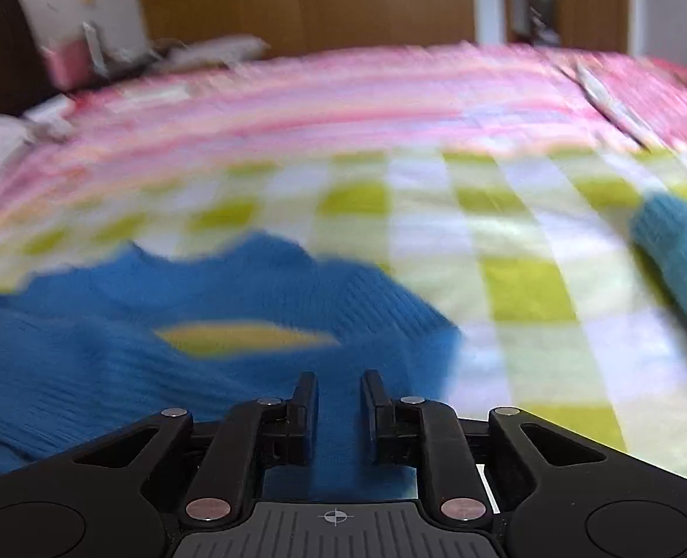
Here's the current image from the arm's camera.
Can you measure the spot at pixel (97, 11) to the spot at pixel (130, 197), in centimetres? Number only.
178.0

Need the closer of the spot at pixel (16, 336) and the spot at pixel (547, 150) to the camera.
spot at pixel (16, 336)

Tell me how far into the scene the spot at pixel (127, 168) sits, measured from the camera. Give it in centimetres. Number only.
56.6

